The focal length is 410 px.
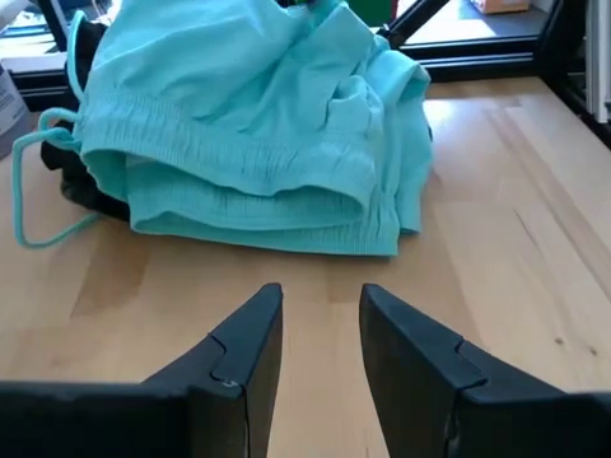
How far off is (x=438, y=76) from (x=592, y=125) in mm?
166

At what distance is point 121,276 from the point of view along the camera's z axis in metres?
0.306

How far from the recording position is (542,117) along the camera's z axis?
0.454 metres

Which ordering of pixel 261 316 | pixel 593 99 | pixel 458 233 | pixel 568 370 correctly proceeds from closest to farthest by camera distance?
pixel 261 316, pixel 568 370, pixel 458 233, pixel 593 99

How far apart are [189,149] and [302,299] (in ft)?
0.426

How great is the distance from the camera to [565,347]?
0.879 ft

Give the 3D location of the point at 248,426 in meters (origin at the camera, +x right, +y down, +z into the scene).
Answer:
(-0.009, 0.031, 0.064)

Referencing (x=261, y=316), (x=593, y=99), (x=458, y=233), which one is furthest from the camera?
(x=593, y=99)

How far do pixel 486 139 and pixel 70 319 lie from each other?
409 millimetres

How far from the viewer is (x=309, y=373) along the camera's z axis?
25.4cm

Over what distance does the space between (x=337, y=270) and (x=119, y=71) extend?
0.205 meters

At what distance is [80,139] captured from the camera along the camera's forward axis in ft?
0.877

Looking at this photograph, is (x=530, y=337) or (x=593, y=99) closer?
(x=530, y=337)

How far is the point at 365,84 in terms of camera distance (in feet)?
0.989

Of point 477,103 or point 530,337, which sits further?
point 477,103

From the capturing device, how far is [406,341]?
0.246ft

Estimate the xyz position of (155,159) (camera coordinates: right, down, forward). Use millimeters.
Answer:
(-98, -45, 262)

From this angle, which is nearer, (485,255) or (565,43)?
(485,255)

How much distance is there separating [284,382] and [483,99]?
1.286 ft

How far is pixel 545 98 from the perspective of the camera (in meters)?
0.481

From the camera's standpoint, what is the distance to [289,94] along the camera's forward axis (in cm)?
29.3

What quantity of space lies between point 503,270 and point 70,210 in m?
0.363

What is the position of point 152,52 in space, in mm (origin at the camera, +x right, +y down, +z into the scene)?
(-101, -116, 264)
